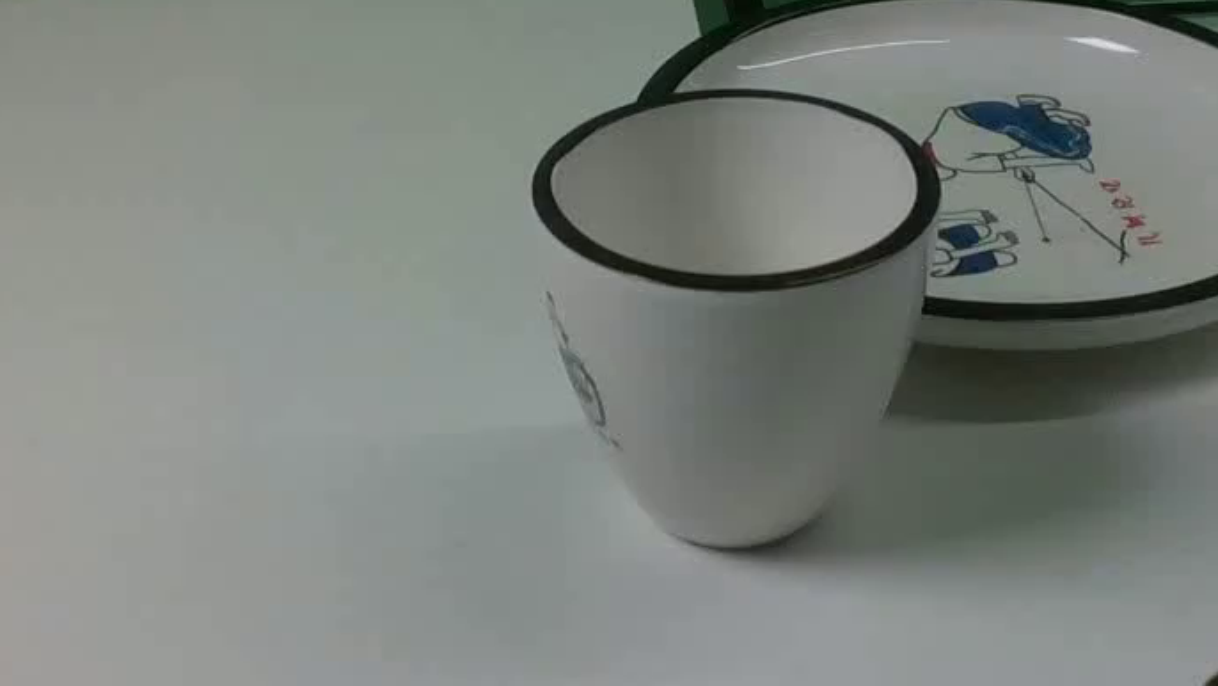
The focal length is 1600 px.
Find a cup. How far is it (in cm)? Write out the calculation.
Position in the image: (737, 205)
Endpoints: (722, 93), (785, 536)
Span in pixels = √((785 − 722)² + (536 − 93)²) = 447 px
Actual span ≈ 9.3 cm
Depth = focal length × actual span ÷ span in pixels = 1600 × 9.3 ÷ 447 = 33.3 cm
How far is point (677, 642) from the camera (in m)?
0.316
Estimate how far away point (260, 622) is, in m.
0.322
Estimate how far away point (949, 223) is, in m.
0.432
